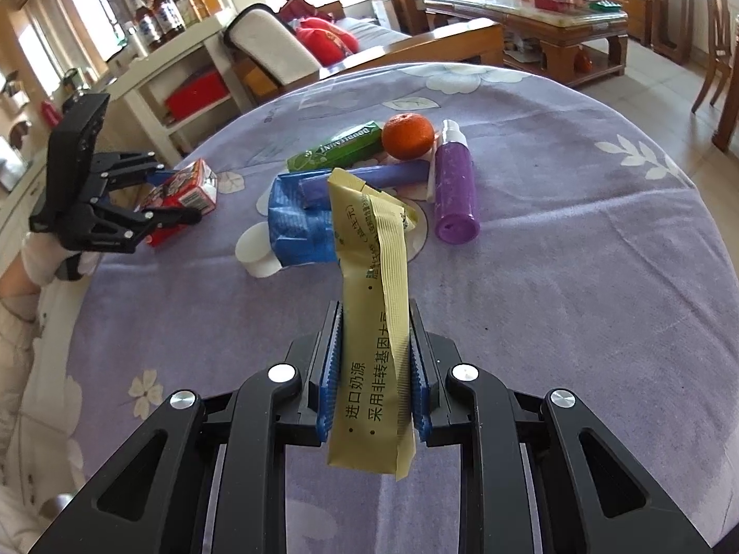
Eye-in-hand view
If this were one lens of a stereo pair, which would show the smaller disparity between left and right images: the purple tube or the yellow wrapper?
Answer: the purple tube
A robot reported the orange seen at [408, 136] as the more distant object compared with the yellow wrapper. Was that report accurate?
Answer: yes
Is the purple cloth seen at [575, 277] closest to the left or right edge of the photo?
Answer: right
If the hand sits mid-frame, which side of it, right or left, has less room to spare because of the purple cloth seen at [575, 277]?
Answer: right
